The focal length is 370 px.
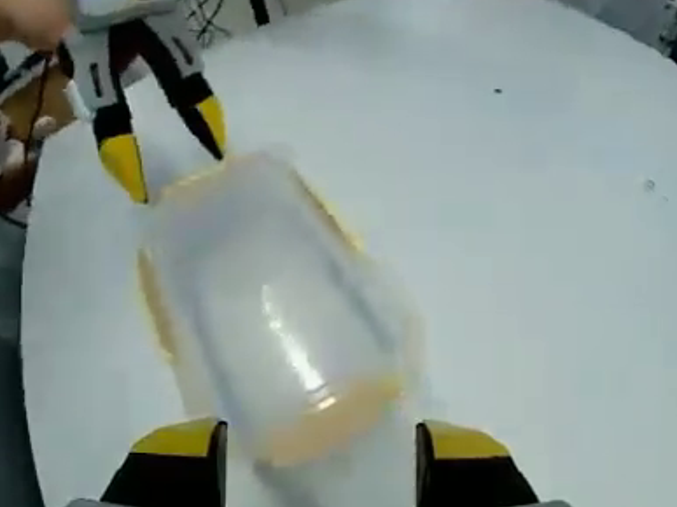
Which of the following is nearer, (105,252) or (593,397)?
(593,397)

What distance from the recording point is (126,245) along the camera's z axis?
0.31 meters

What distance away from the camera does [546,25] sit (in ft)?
1.80

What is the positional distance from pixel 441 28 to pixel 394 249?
0.48 m

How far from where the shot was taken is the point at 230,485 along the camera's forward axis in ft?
0.59

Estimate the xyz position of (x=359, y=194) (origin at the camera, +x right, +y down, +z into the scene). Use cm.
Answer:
(1.8, -4.9, 30.6)

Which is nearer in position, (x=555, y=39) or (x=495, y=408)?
(x=495, y=408)

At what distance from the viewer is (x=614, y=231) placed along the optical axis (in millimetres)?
251

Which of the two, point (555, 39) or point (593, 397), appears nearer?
point (593, 397)

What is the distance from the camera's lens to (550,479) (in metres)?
0.16

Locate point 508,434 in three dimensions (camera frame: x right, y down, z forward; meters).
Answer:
(0.099, 0.102, 0.179)

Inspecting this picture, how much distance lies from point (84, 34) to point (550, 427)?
0.38 meters

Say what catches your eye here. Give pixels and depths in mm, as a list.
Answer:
- container (272, 310): 250 mm

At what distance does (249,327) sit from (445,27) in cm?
58.7

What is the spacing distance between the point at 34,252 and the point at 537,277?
514mm

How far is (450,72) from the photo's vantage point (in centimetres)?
42.4

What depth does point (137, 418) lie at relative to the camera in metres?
0.21

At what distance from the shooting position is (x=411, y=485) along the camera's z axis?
0.562ft
